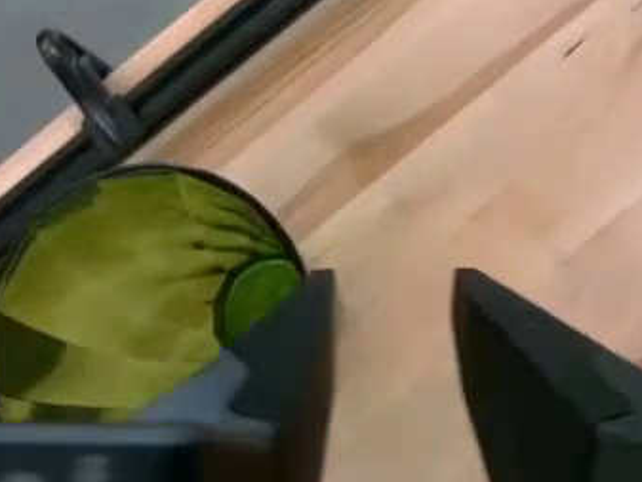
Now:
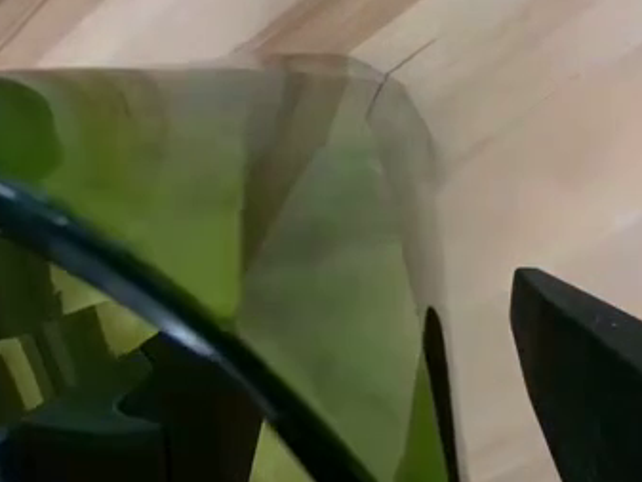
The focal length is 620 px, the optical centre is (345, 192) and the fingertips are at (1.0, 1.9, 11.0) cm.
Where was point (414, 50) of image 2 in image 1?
[324, 249]
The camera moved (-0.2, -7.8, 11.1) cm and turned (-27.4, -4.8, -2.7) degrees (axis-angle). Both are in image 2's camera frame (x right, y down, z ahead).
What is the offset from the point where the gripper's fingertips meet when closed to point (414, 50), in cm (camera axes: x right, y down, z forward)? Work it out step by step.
Same point in image 1: (324, 249)
Lens distortion: small
With the camera's turn undone = (324, 249) rotated by (27.4, 4.8, 2.7) degrees = (382, -60)
Parallax in y = -60 − 50 = -110 px
Pixels from centre = -60 − 192 = -252 px
Depth = (focal length × move down − pixels from centre × move ahead) ÷ parallax = (620 × (-7.8) − (-252) × 11.1) ÷ (-110) = (-4836 − (-2797.2)) ÷ (-110) = -2038.8 ÷ (-110) = 18.5 cm
Right of the camera = (x − centre x) × depth ÷ focal length = (414 − 345) × 18.5 ÷ 620 = 2.1 cm
Down from the camera = (y − centre y) × depth ÷ focal length = (50 − 192) × 18.5 ÷ 620 = -4.2 cm
From the fingertips = (right, down, depth) − fingertips = (2.1, -4.2, 18.5) − (1.0, 1.9, 11.0) = (1.1, -6.1, 7.5) cm
Between the fingers? no
